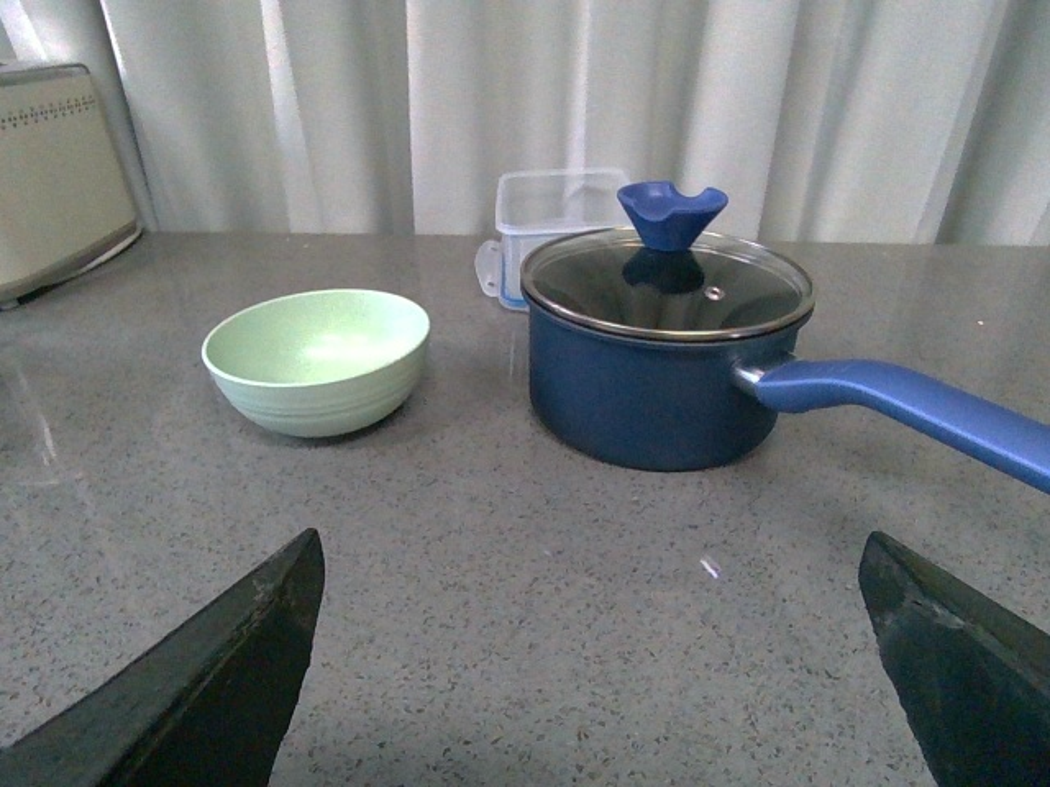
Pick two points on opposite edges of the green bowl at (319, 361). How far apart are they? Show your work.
Actual span ≈ 11.9 cm
Edge pixels: (210, 375), (426, 353)
Span in the image = √((426 − 210)² + (375 − 353)²) = 217 px
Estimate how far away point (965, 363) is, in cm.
49.1
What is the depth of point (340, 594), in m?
0.29
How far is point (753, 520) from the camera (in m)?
0.34
